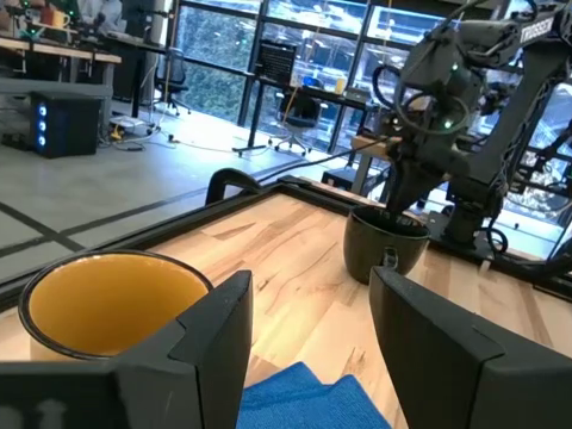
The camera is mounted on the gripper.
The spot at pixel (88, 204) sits 250 centimeters from the camera.
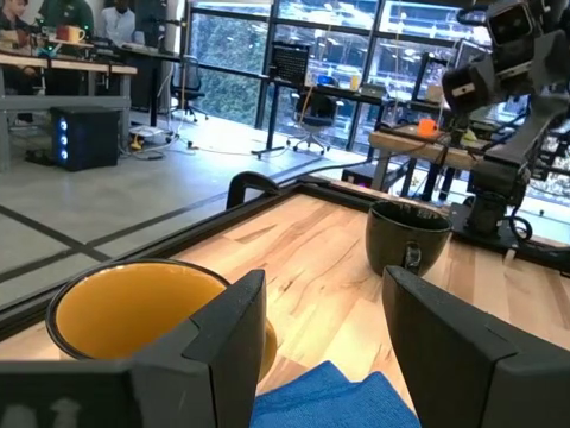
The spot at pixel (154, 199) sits 294 centimeters from the camera.
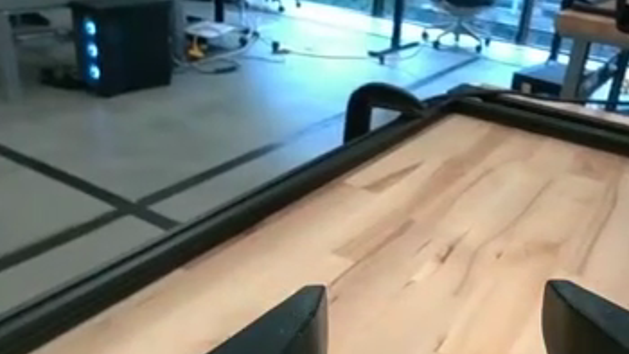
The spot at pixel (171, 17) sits 370 centimeters from the camera.
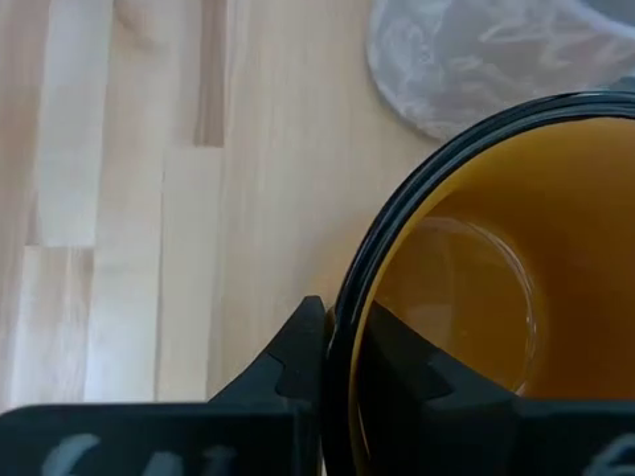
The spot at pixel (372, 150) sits 19 centimeters from the camera.
